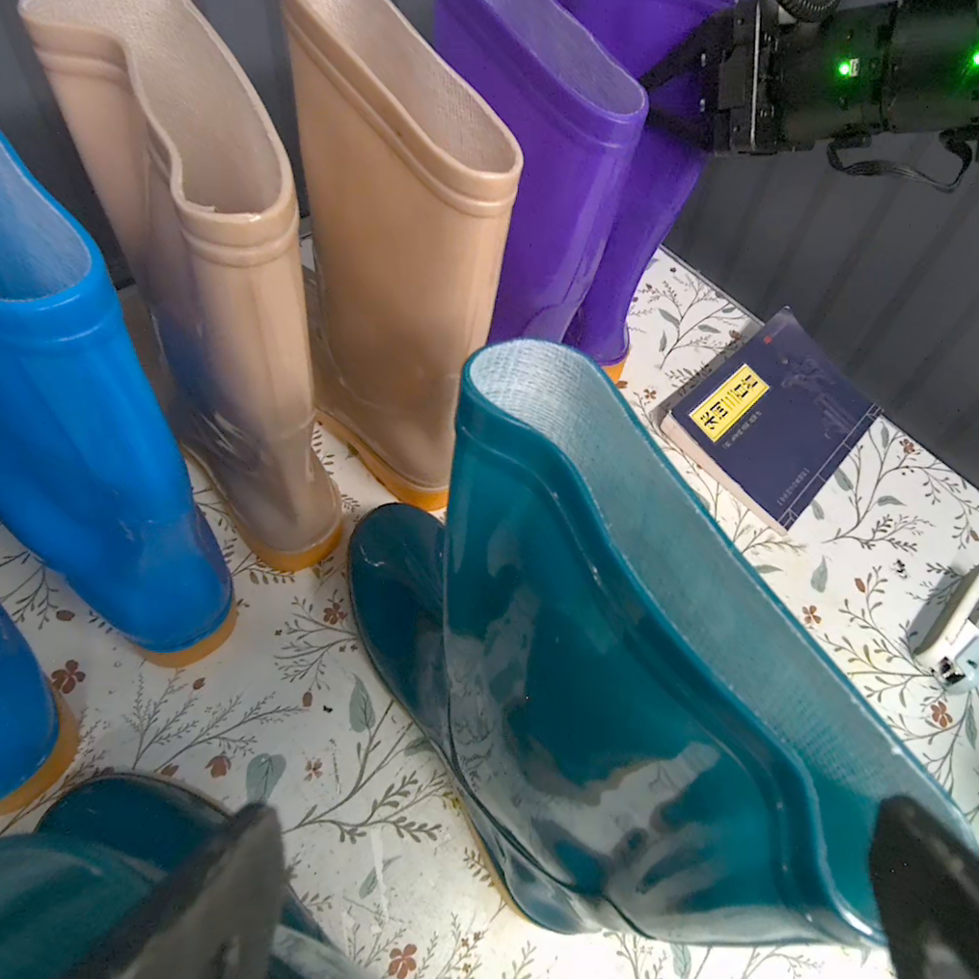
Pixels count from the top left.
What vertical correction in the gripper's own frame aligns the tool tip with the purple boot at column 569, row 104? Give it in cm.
9.1 cm up.
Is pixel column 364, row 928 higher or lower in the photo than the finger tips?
Lower.
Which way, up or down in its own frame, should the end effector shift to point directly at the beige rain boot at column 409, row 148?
Up.
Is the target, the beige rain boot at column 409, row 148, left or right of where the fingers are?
Left.
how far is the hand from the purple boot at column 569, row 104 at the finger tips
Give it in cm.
27.9 cm.
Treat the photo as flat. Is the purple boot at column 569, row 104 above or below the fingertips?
Above.
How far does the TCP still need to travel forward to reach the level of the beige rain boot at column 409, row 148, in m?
0.223 m.
